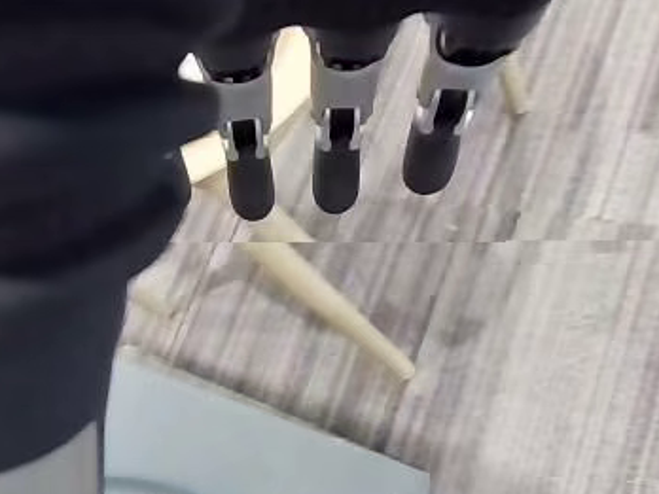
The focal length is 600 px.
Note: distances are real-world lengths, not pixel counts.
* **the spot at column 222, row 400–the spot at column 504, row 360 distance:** 412 millimetres.
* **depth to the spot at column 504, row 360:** 668 millimetres.
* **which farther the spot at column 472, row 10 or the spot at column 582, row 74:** The spot at column 582, row 74.
